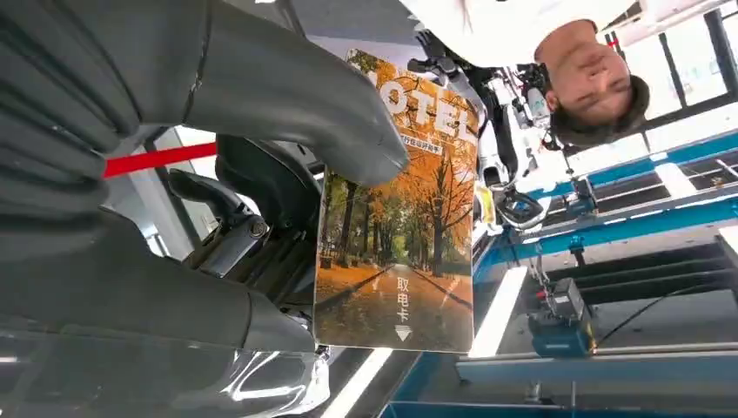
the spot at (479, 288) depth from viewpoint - 3.86 m
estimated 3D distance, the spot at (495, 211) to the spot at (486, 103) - 0.64 m
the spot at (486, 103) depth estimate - 1.73 m
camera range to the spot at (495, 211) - 2.10 m
